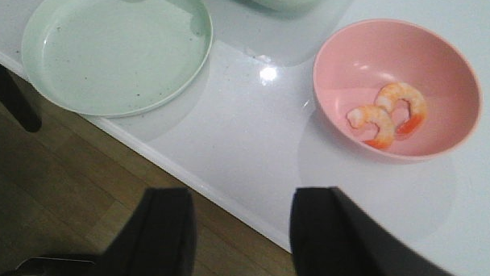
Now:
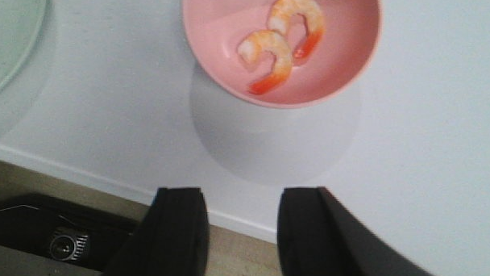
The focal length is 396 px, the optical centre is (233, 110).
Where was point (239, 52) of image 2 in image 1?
[349, 116]
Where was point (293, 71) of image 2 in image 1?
[394, 143]
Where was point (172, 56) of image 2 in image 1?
[291, 111]
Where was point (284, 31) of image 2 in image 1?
[389, 109]
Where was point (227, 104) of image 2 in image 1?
[330, 158]
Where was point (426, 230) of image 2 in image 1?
out of view
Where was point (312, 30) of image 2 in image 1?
[415, 113]
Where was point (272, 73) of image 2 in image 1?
[376, 139]
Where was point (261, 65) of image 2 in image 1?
[365, 133]
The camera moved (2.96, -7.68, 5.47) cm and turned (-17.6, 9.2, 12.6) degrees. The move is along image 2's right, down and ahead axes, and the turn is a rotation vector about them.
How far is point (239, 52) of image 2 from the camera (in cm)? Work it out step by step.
Match in image 1: (349, 116)
Lens distortion: small
With the camera's turn undone = (349, 116) rotated by (17.6, -9.2, -12.6) degrees = (272, -26)
Shift in y = -26 - 52 = -78 px
Pixels from centre = -26 - 110 = -136 px
Depth = (focal length * move down - pixels from centre * move ahead) / shift = (396 * (-7.68) - (-136) * 5.47) / (-78) = (-3041.28 - (-743.92)) / (-78) = -2297.36 / (-78) = 29.5 cm
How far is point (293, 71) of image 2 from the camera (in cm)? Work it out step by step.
Match in image 1: (394, 143)
Lens distortion: small
With the camera's turn undone = (394, 143) rotated by (17.6, -9.2, -12.6) degrees = (318, -7)
Shift in y = -7 - 71 = -78 px
Pixels from centre = -7 - 110 = -117 px
Depth = (focal length * move down - pixels from centre * move ahead) / shift = (396 * (-7.68) - (-117) * 5.47) / (-78) = (-3041.28 - (-639.99)) / (-78) = -2401.29 / (-78) = 30.8 cm
